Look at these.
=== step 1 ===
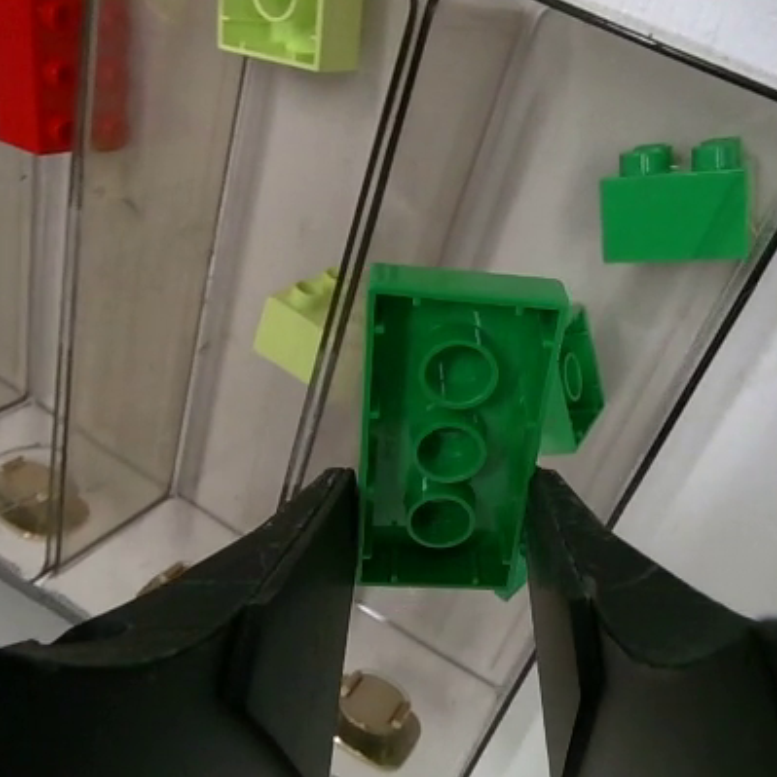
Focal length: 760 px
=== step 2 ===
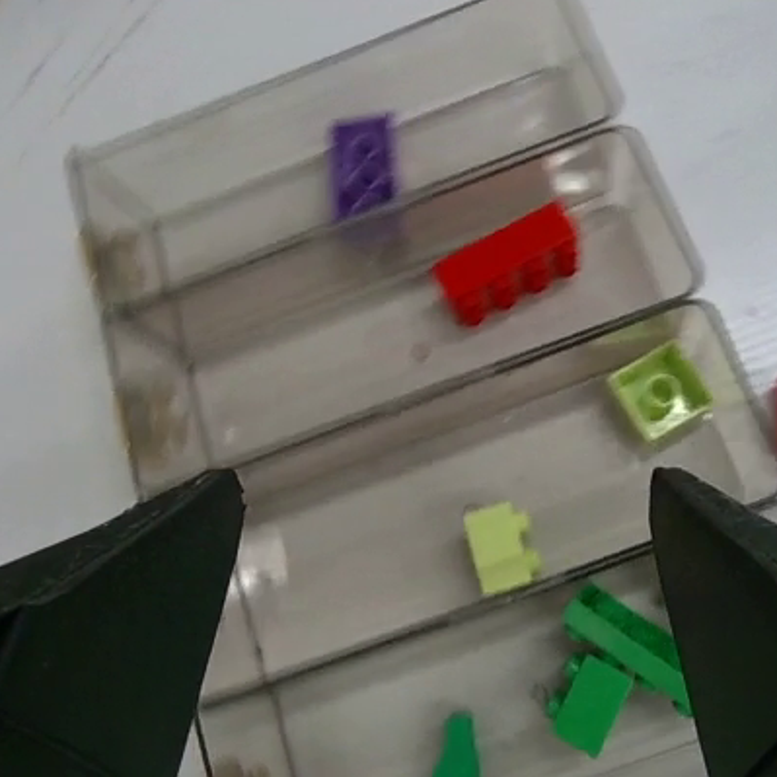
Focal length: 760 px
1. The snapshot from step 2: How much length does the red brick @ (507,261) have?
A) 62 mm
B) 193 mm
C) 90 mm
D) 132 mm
A) 62 mm
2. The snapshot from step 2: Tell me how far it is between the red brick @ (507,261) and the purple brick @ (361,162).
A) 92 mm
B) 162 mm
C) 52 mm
A) 92 mm
